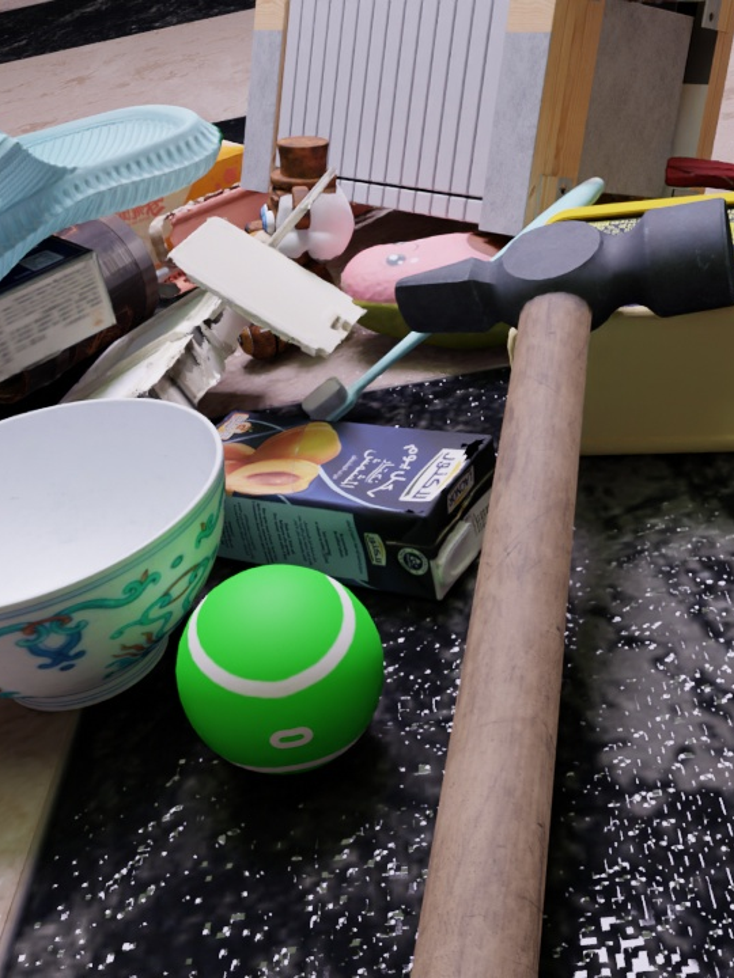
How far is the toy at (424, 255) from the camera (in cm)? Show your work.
Opposite edges: (339, 276), (504, 341)
Physical span ≈ 9.2 cm
Span in pixels = sqrt((504 - 339)^2 + (341 - 276)^2) = 177 px
Focal length ≈ 1250 px
Depth = focal length * physical span / span in pixels = 1250 * 9.2 / 177 = 65.0 cm
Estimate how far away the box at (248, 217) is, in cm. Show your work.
Opposite edges: (150, 249), (369, 210)
Physical span ≈ 15.0 cm
Span in pixels = sqrt((369 - 150)^2 + (249 - 210)^2) = 222 px
Depth = focal length * physical span / span in pixels = 1250 * 15.0 / 222 = 84.5 cm
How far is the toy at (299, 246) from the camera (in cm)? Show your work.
Opposite edges: (328, 141), (250, 356)
Physical span ≈ 12.6 cm
Span in pixels = sqrt((328 - 250)^2 + (356 - 141)^2) = 229 px
Depth = focal length * physical span / span in pixels = 1250 * 12.6 / 229 = 68.8 cm
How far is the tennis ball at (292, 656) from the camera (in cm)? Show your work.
Opposite edges: (175, 669), (384, 669)
Physical span ≈ 6.6 cm
Span in pixels = 384 - 175 = 209 px
Depth = focal length * physical span / span in pixels = 1250 * 6.6 / 209 = 39.5 cm
